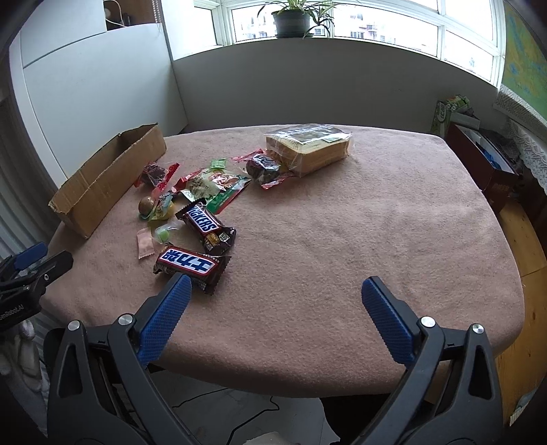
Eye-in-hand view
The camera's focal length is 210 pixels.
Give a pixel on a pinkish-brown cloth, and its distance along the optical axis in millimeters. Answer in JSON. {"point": [342, 223], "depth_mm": 212}
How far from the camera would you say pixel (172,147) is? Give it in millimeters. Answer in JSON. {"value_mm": 385}
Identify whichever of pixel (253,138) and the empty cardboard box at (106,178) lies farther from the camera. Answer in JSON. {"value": "pixel (253,138)"}
